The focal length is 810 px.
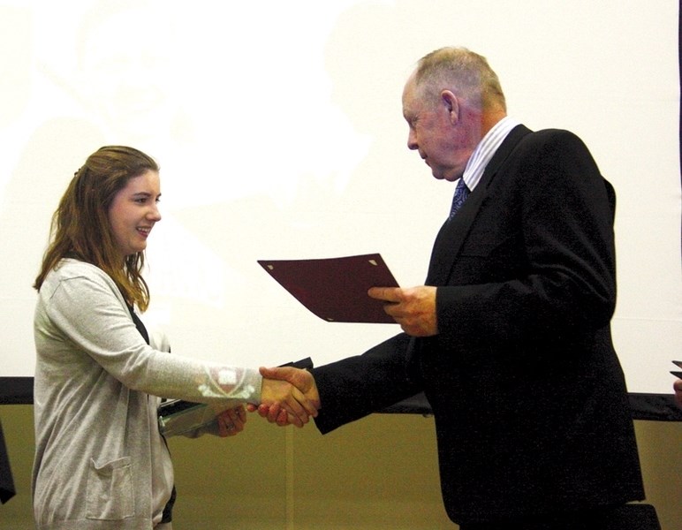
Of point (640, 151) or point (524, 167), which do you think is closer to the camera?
point (524, 167)

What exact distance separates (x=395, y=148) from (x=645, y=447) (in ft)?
5.06

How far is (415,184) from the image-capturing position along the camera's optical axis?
3.07m

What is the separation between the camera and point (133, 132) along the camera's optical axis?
3.09 m

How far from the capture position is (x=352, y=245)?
3.06 metres

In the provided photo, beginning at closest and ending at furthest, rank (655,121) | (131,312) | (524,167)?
(524,167)
(131,312)
(655,121)

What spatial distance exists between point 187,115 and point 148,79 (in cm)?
21

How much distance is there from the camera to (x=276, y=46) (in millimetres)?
3127

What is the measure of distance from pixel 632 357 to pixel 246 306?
4.69 ft

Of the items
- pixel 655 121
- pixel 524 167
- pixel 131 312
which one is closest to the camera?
pixel 524 167

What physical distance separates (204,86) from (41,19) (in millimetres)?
692

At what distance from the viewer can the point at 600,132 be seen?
3031mm

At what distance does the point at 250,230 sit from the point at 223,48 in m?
0.72

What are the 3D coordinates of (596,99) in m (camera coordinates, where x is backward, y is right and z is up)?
(-3.04, 0.96, 0.62)

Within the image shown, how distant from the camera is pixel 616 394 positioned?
1.59 m

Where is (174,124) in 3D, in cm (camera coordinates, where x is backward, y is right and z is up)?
(-310, -64, 54)

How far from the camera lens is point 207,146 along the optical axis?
309 cm

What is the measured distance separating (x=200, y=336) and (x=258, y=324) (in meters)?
0.22

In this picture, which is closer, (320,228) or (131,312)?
(131,312)

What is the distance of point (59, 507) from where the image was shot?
1.99m

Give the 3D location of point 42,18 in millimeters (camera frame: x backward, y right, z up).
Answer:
(-3152, -1160, 960)

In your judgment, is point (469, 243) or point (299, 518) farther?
point (299, 518)

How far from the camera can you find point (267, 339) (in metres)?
3.03
